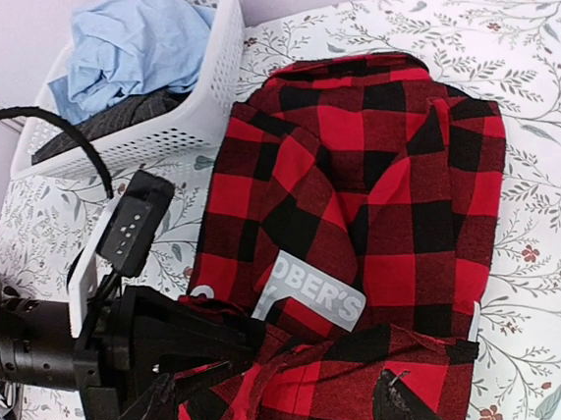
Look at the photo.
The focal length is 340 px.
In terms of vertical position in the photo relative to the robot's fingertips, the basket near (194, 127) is further up.
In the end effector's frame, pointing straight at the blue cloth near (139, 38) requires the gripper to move up.
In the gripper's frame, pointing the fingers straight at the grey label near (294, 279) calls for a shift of 0.016 m right and 0.054 m down.
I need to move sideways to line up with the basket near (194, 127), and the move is 0.069 m left.
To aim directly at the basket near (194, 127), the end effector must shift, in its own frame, up.
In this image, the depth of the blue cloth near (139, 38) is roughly 0.321 m.
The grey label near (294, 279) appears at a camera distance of 0.239 m.
